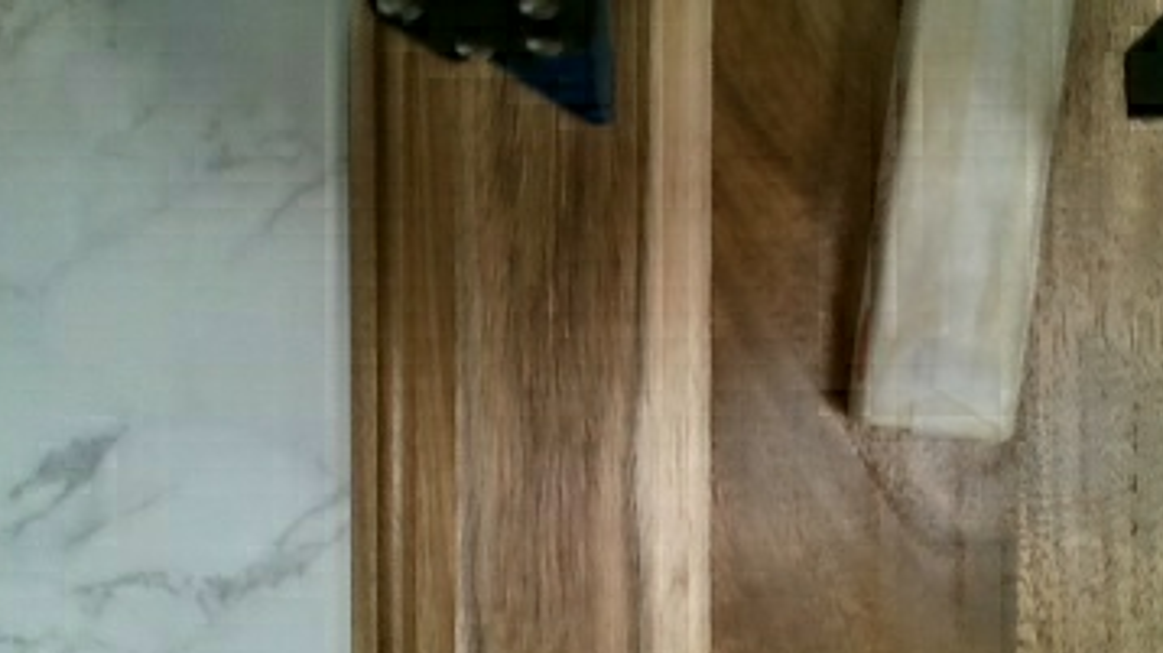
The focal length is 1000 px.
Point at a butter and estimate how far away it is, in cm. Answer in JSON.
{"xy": [956, 209], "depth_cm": 21.4}
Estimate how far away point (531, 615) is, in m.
0.252
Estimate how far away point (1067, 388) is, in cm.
23.9
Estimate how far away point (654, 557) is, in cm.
24.9
